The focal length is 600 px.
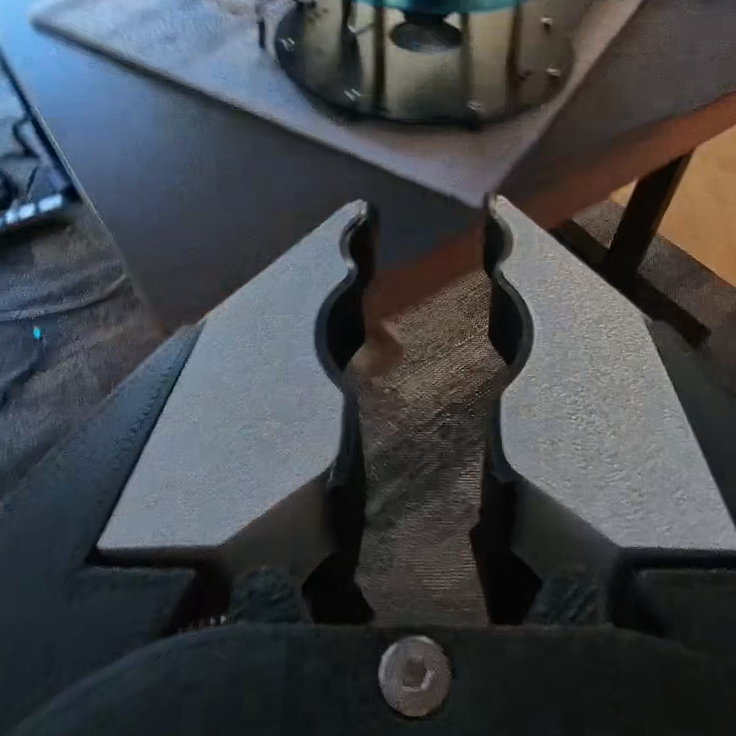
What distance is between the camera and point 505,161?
0.813 ft

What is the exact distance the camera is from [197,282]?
219 millimetres

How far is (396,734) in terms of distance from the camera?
0.053m

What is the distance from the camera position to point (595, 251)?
1576 mm

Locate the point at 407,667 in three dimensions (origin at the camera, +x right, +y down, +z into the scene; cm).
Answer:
(0.4, 2.5, 5.8)

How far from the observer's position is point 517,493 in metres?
0.072

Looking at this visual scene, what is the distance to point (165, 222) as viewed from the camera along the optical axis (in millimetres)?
234

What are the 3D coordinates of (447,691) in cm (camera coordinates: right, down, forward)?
(0.7, 2.6, 5.6)

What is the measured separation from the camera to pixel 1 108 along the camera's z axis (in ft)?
6.448

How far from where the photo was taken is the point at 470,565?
1212 mm

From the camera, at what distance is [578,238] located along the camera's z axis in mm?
1601

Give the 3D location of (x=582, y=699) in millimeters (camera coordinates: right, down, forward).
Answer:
(18, 26, 53)
